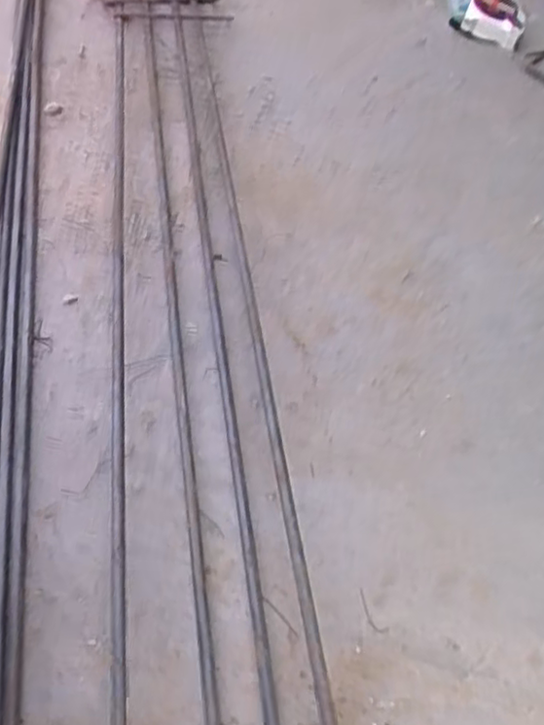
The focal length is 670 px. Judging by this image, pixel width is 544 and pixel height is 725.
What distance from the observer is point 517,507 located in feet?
1.765

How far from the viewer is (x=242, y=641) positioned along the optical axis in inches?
17.79

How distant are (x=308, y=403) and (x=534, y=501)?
7.79 inches

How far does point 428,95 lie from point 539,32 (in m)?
0.183

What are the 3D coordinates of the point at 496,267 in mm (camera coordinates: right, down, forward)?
(219, -92, 676)

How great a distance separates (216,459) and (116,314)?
0.144m

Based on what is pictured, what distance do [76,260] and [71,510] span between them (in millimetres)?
260

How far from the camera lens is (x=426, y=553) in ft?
1.648

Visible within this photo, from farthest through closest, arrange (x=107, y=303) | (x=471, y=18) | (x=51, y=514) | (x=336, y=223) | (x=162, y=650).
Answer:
(x=471, y=18)
(x=336, y=223)
(x=107, y=303)
(x=51, y=514)
(x=162, y=650)

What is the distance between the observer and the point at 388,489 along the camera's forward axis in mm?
533

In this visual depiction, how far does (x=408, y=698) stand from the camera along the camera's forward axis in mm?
441

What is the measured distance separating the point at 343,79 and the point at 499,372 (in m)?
0.431

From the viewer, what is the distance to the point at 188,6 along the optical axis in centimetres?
86.6

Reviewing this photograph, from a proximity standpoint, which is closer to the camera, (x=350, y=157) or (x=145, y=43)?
(x=350, y=157)

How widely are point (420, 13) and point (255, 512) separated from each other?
0.709 meters

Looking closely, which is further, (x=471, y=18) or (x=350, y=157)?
(x=471, y=18)

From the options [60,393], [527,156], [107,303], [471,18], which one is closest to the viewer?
[60,393]

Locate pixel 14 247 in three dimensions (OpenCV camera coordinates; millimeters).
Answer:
(-248, -110, 642)

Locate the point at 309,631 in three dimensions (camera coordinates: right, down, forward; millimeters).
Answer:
(24, 167, 408)

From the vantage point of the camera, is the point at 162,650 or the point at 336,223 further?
the point at 336,223

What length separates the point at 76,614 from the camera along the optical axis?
45.2 cm

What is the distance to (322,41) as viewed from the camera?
0.856 meters

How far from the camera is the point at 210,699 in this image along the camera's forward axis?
421 mm
